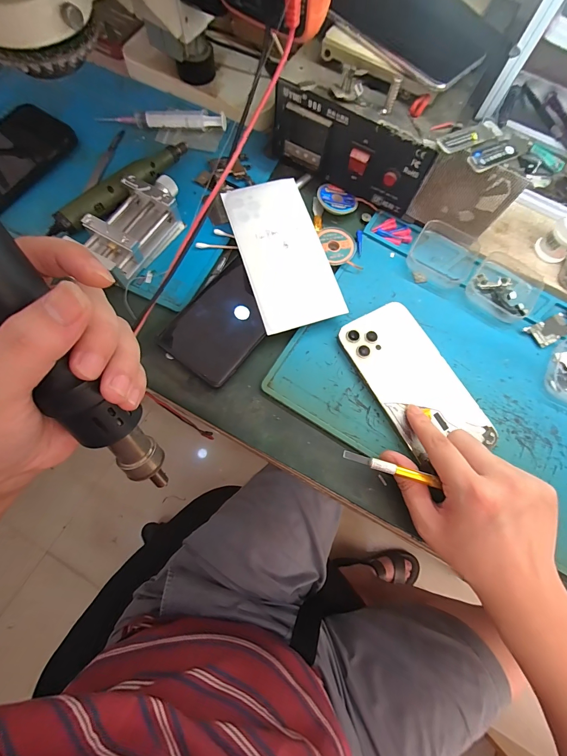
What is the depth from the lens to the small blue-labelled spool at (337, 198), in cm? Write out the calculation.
Edges: (317, 190), (355, 211)
Actual size across the view ≈ 4.8 cm
Apparent size = √((355 − 317)² + (211 − 190)²) = 43 px
Focal length ≈ 320 px
Depth = focal length × actual size / apparent size = 320 × 4.8 / 43 = 35.7 cm
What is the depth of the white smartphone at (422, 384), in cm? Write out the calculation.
Edges: (384, 305), (490, 448)
Actual size across the view ≈ 16.5 cm
Apparent size = √((490 − 384)² + (448 − 305)²) = 178 px
Depth = focal length × actual size / apparent size = 320 × 16.5 / 178 = 29.7 cm
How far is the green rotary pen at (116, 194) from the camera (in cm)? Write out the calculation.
Edges: (49, 235), (185, 144)
Actual size across the view ≈ 16.6 cm
Apparent size = √((185 − 49)² + (235 − 144)²) = 164 px
Depth = focal length × actual size / apparent size = 320 × 16.6 / 164 = 32.4 cm
